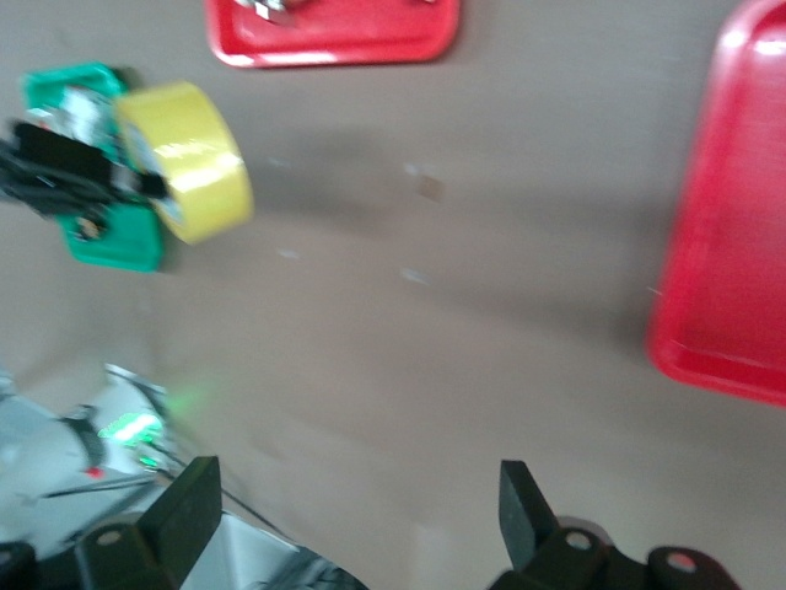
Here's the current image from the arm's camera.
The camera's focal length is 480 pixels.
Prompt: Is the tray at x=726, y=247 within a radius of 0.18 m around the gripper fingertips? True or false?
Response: false

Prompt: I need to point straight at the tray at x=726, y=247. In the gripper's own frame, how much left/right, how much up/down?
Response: right by 0.314 m, up by 0.073 m

